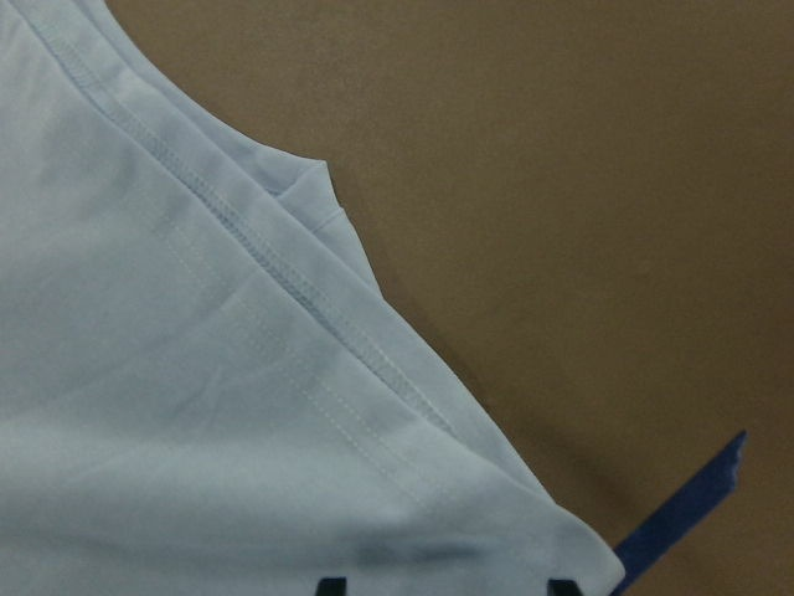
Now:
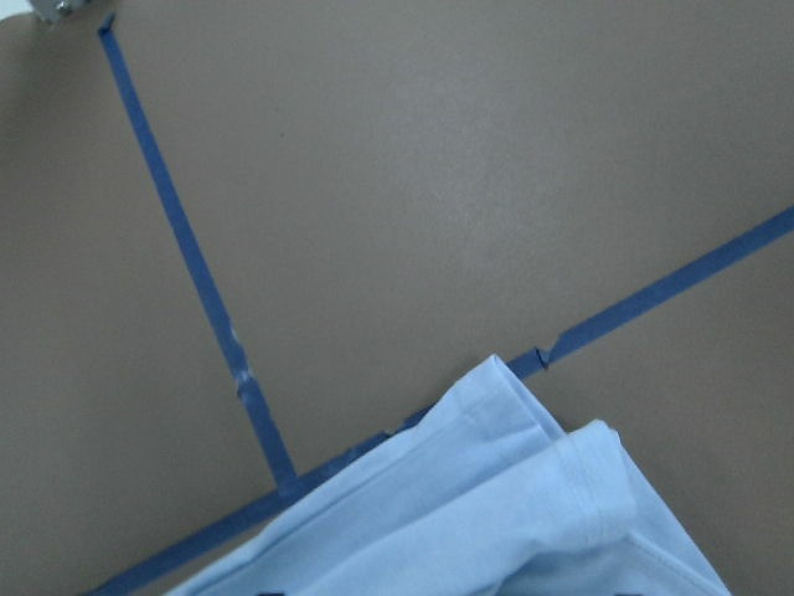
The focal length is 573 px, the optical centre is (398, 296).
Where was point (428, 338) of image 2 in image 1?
out of view
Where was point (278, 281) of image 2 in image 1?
out of view
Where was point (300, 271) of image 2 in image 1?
out of view
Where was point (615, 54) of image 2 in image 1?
out of view
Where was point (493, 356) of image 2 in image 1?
out of view
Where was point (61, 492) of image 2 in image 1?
out of view
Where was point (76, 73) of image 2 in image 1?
out of view
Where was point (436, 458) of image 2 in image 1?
out of view
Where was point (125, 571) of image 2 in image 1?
out of view
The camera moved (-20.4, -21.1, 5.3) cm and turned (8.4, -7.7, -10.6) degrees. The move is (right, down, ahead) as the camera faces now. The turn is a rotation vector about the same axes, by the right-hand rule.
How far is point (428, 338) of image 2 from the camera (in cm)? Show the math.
In image 1: out of view, so can't triangulate
Estimated depth ≈ 27.0 cm
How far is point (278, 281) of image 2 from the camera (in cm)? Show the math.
In image 1: out of view, so can't triangulate
Estimated depth ≈ 29.6 cm
